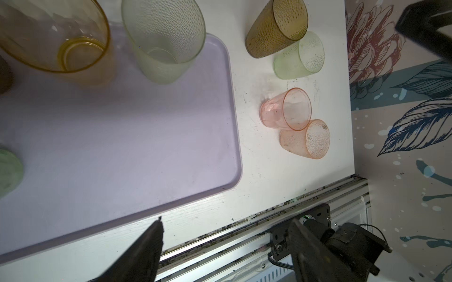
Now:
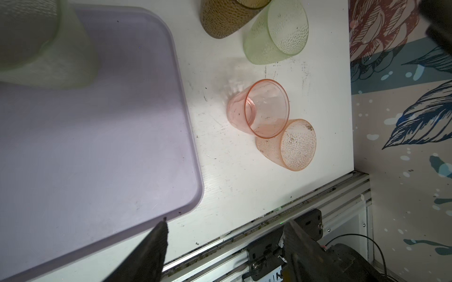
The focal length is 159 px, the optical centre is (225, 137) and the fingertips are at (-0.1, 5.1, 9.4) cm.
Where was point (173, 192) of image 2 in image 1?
[219, 172]
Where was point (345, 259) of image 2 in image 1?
[349, 232]
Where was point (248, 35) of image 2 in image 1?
[279, 57]
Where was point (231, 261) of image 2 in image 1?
[256, 240]
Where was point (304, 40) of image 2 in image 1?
[321, 63]
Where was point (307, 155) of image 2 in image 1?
[322, 149]
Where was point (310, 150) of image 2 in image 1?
[325, 145]
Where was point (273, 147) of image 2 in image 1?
[298, 140]
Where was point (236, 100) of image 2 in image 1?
[272, 102]
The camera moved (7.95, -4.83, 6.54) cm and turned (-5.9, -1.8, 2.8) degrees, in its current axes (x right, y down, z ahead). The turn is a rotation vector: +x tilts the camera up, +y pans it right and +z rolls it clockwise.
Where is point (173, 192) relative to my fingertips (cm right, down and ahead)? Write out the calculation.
Same point in image 1: (219, 172)
Lens distortion: small
Without the rotation = (219, 172) rotated by (5.9, 1.8, -2.8) degrees = (225, 155)
Parallax in x = 225 - 173 = 52 px
Pixels from centre = 225 - 225 = 0 px
Depth = (focal length · move right - pixels from centre · move ahead) / parallax = (159 · 7.95 - 0 · 6.54) / 52 = (1264.05 - 0) / 52 = 1264.05 / 52 = 24.3 cm
Right of the camera ≈ -7.9 cm
Down from the camera ≈ 7.9 cm
Offset = (right, down, depth) - fingertips = (-7.9, 7.9, 24.3) - (-0.1, 5.1, 9.4) = (-7.8, 2.8, 14.9) cm
Between the fingers? no
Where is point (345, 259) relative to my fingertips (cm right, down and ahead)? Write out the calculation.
Same point in image 1: (349, 232)
Lens distortion: small
Without the rotation = (349, 232) rotated by (5.9, 1.8, -2.8) degrees = (354, 207)
Parallax in y = 207 - 259 = -52 px
Pixels from centre = 207 - 137 = 70 px
Depth = (focal length · move down - pixels from centre · move ahead) / parallax = (159 · (-4.83) - 70 · 6.54) / (-52) = (-767.97 - 457.8) / (-52) = -1225.77 / (-52) = 23.6 cm
Right of the camera ≈ 17.9 cm
Down from the camera ≈ 17.0 cm
Offset = (right, down, depth) - fingertips = (17.9, 17.0, 23.6) - (-0.1, 5.1, 9.4) = (18.0, 11.9, 14.2) cm
Between the fingers? no
